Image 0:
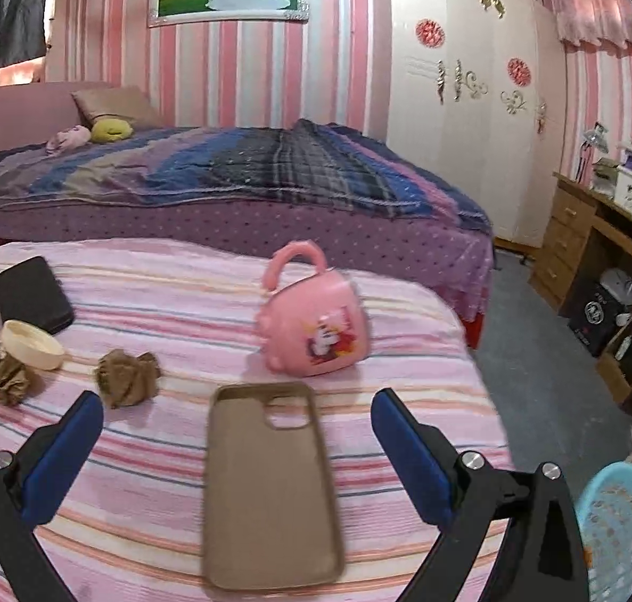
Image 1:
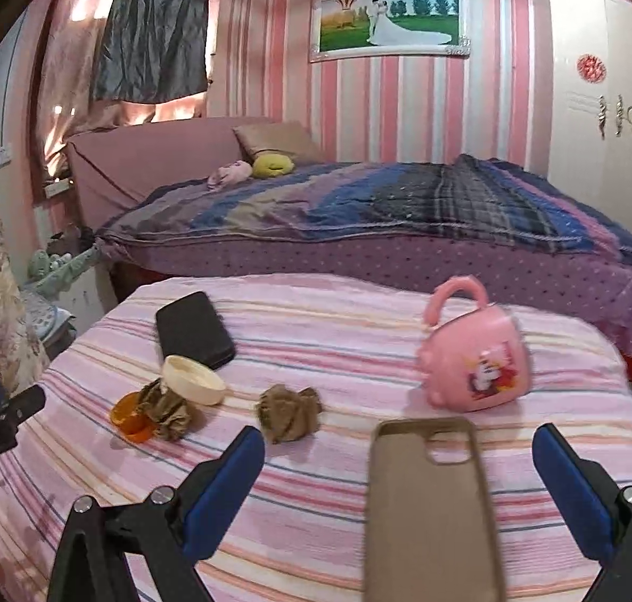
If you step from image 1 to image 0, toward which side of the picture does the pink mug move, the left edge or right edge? Left edge.
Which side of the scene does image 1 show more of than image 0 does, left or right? Left.
